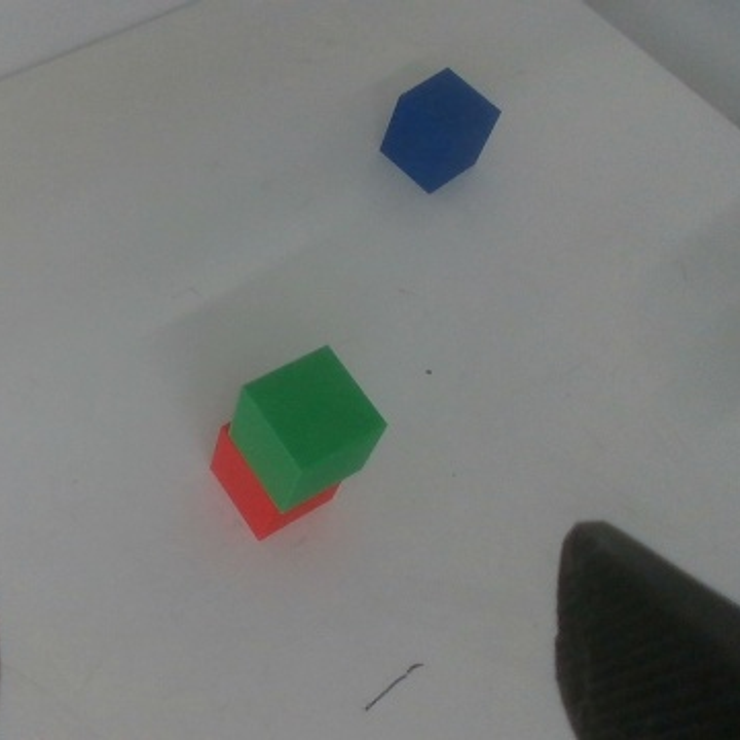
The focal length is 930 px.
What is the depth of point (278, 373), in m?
0.44
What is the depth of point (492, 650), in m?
0.48
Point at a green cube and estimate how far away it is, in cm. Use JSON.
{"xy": [307, 422], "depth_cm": 42.9}
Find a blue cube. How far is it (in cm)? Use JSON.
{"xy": [445, 116], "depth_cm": 62.6}
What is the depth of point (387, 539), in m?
0.51
